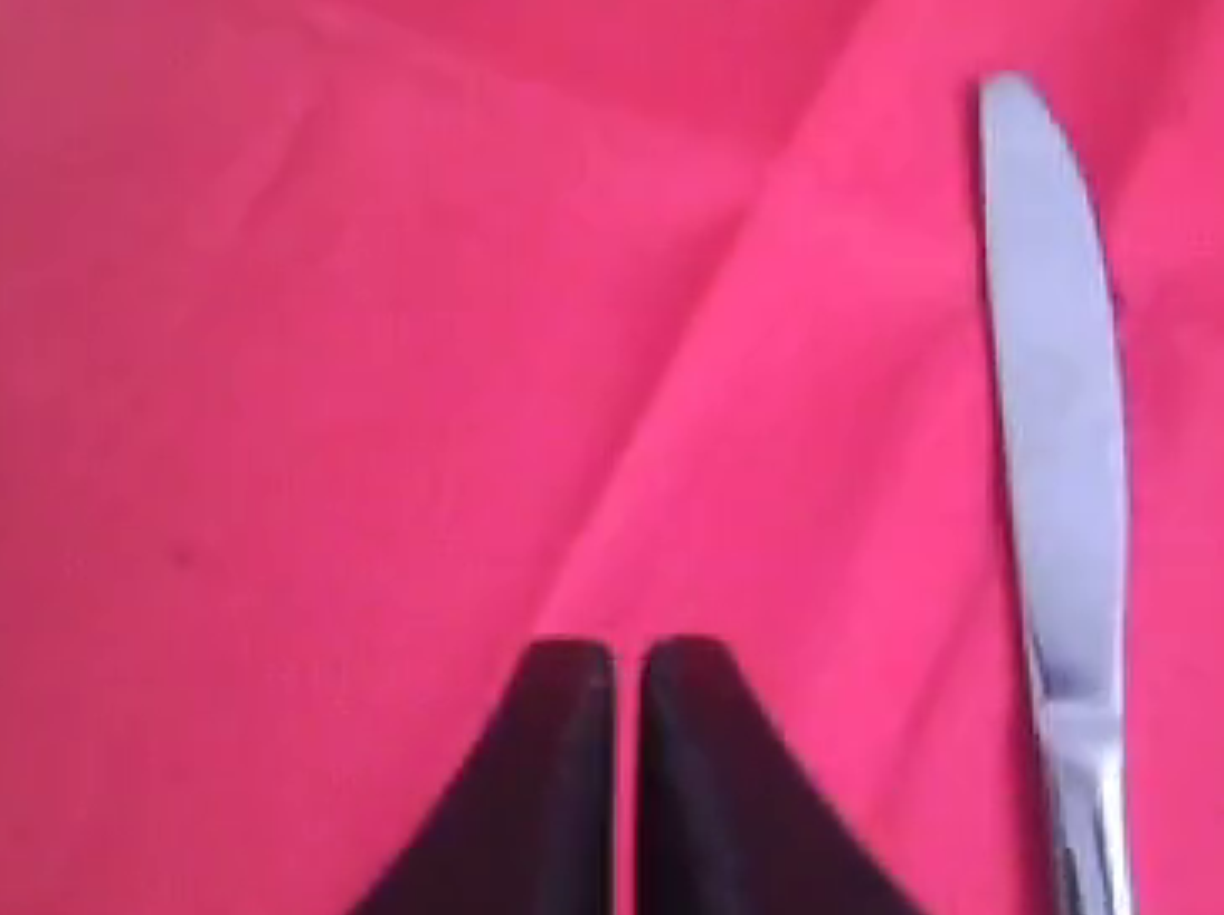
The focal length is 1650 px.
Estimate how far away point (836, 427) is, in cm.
24.7
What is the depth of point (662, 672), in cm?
10.9
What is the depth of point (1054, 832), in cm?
22.1
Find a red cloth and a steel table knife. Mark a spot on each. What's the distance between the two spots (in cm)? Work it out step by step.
Red cloth: at (226, 165), depth ≈ 27.3 cm
Steel table knife: at (1054, 434), depth ≈ 23.9 cm
Gap across the image ≈ 13.4 cm
Depth gap = 27.3 - 23.9 = 3.4 cm
Straight-line distance = √(gap across the image² + depth gap²) = √(13.4² + 3.4²) = 13.8 cm
